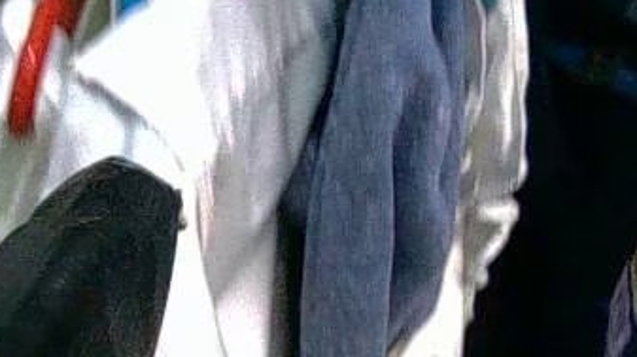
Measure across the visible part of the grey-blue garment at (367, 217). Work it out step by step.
True size: about 4.2 cm
Opposite edges: (309, 208), (454, 232)
Apparent size = sqrt((454 - 309)^2 + (232 - 208)^2) = 147 px
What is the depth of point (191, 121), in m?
0.160
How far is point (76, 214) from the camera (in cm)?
8.0
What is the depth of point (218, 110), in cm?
17.4
